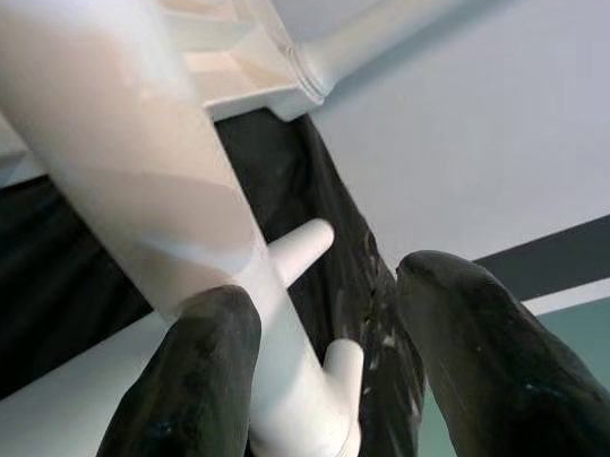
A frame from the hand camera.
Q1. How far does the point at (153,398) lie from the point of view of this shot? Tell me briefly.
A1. The range from the camera to the point at (153,398) is 6.2cm.

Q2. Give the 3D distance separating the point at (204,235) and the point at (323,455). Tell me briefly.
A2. The segment joining the point at (204,235) and the point at (323,455) has a length of 9.8cm.

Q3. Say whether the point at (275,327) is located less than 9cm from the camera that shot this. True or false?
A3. False.

